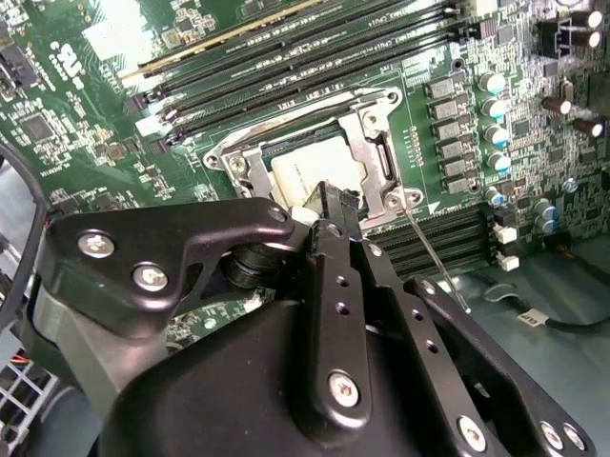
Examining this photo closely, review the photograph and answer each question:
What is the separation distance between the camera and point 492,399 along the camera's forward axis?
9.5 cm

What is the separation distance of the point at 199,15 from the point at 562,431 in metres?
0.19

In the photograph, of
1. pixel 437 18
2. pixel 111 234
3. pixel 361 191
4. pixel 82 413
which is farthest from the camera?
pixel 82 413

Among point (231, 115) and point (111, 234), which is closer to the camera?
point (111, 234)

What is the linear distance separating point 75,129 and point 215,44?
8.3cm

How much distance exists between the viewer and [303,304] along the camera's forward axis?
0.292ft

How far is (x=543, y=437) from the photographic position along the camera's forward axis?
0.08m

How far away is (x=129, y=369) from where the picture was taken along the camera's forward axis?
2.49 inches

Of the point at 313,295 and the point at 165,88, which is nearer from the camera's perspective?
the point at 313,295

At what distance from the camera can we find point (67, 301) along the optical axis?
67mm

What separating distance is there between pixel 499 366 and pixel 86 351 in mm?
95

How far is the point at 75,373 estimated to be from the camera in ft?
0.22

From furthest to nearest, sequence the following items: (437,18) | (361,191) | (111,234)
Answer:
(361,191) → (437,18) → (111,234)

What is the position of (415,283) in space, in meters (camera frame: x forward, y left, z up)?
(0.120, -0.035, -0.018)

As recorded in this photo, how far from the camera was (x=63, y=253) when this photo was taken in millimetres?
65

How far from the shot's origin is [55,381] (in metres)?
0.25

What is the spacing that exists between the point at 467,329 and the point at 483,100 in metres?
0.12

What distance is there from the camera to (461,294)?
9.01 inches

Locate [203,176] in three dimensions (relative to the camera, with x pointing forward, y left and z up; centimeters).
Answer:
(19.9, 5.3, 2.6)

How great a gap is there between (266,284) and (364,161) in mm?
99

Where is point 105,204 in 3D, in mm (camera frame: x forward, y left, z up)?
(206, 109, 12)

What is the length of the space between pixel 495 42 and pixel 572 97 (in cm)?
4.8
